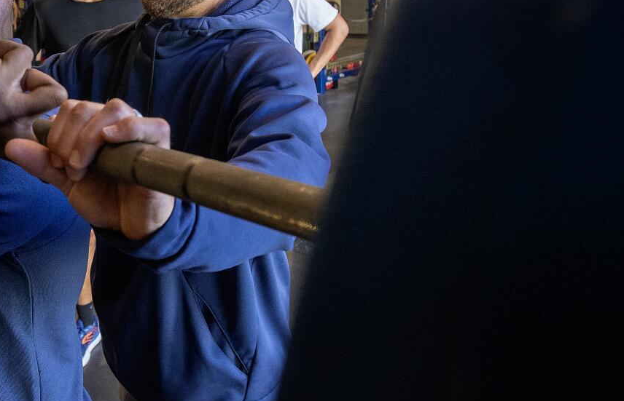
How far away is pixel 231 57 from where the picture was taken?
1249 mm

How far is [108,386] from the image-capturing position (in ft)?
8.10

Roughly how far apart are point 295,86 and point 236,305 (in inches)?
15.9

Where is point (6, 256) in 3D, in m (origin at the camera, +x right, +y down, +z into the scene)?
(-0.39, 0.07, 0.81)

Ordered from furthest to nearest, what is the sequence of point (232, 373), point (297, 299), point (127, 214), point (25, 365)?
point (232, 373) → point (25, 365) → point (127, 214) → point (297, 299)

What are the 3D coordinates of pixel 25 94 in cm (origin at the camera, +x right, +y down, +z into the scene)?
(-27, -10, 60)

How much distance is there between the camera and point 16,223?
0.76m

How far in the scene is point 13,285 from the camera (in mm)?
821

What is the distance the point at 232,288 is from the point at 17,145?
2.31 feet

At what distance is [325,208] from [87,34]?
2.69 meters

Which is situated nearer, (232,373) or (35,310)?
(35,310)

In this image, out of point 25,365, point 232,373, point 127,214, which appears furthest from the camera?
point 232,373

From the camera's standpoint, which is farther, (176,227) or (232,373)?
(232,373)

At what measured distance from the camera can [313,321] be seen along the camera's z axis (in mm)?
208

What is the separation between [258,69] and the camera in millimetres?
1198

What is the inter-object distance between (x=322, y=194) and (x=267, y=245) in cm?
44

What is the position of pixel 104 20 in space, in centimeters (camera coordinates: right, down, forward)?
(-85, -75, 268)

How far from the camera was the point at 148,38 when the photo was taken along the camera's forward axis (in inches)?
54.5

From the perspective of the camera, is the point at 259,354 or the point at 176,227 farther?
the point at 259,354

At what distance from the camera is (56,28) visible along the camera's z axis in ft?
8.52

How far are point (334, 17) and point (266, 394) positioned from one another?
8.02 ft

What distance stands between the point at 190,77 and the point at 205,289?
408 millimetres

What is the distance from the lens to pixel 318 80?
5.35 meters
